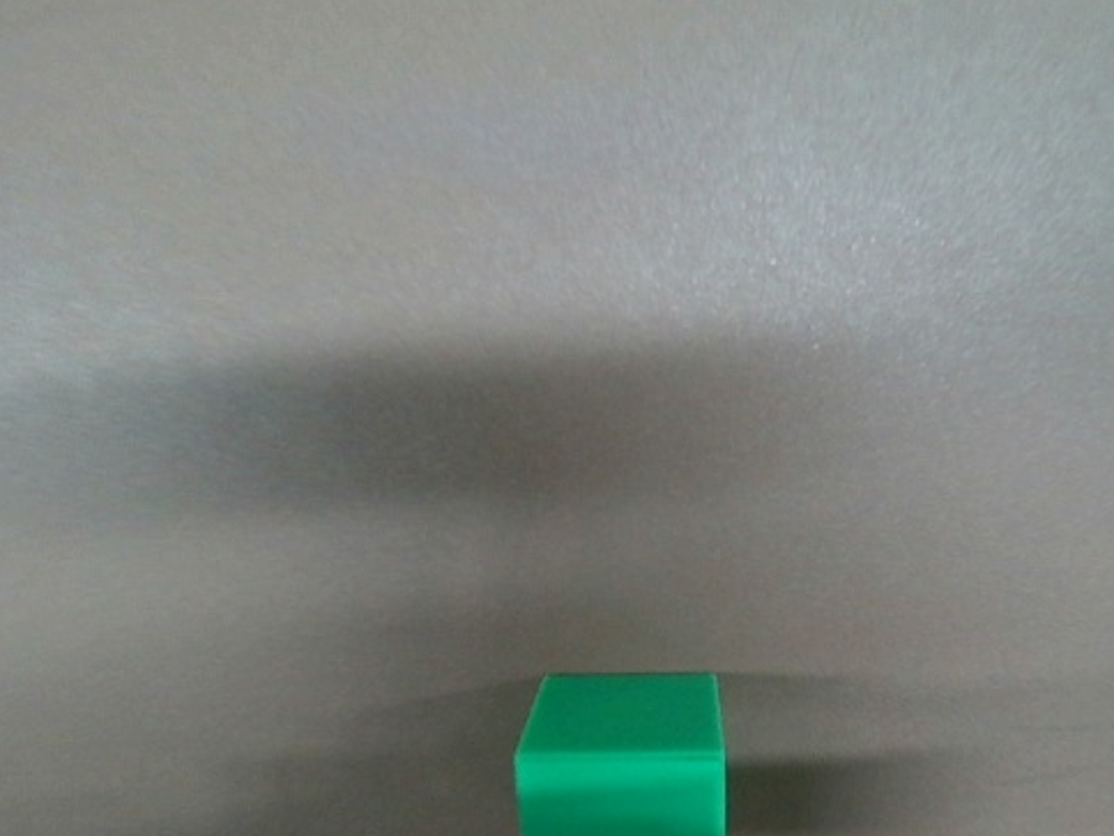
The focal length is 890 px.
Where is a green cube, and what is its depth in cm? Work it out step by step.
Location: (624, 834)
Endpoints: (519, 806), (728, 802)
Span in pixels = √((728 − 519)² + (806 − 802)²) = 209 px
True span ≈ 3.5 cm
Distance from the camera = focal length × true span / span in pixels = 890 × 3.5 / 209 = 14.9 cm
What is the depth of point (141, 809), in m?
0.187
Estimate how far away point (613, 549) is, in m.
0.171
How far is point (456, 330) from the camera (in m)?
0.162
